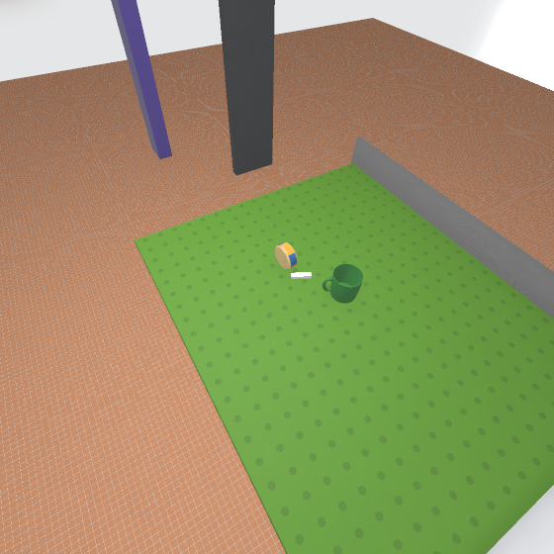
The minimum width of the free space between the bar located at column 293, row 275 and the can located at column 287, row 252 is 14 mm.
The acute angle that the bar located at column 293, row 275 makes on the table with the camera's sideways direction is 3 degrees.
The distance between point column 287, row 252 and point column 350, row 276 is 210 mm.
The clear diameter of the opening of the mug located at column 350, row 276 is 86 mm.
